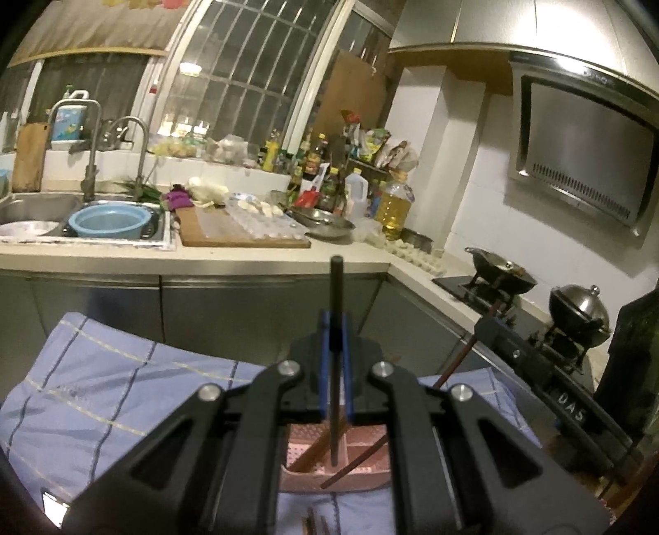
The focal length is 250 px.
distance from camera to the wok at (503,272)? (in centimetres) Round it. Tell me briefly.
Somewhere near 72 cm.
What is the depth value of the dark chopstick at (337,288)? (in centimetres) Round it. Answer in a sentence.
I'd say 11 cm.
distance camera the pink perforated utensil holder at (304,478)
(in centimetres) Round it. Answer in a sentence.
It's 19 cm away.
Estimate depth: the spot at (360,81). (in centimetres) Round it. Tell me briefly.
Somewhere near 115 cm.
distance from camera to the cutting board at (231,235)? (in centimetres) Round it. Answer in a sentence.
It's about 64 cm away.
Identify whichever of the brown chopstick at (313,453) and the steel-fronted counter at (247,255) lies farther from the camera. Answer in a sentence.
The steel-fronted counter is further.
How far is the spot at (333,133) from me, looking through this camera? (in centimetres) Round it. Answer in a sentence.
That's 116 cm.
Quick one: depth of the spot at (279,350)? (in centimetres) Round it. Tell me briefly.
Roughly 79 cm.
